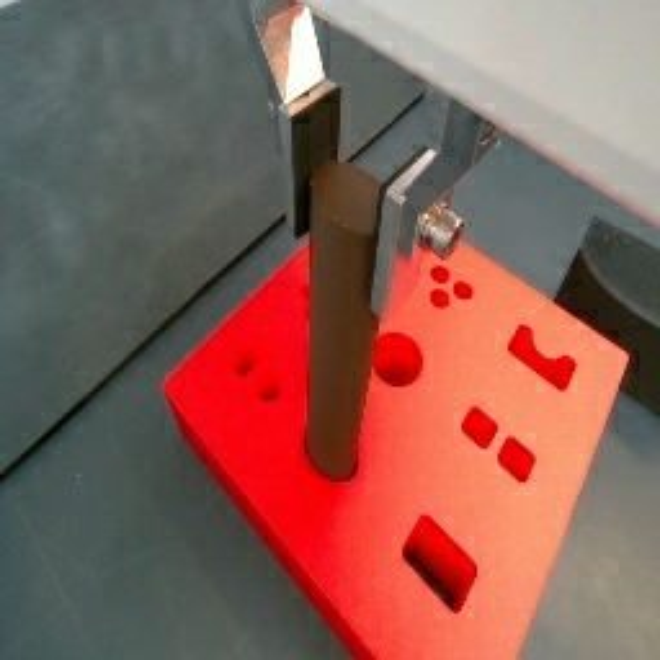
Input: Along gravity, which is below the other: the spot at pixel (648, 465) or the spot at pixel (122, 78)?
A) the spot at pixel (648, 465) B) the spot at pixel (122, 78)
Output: A)
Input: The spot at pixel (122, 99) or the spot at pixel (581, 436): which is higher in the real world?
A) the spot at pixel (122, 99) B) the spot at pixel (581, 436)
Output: A)
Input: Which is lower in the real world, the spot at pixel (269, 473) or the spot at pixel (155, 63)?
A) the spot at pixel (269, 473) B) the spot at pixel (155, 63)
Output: A)
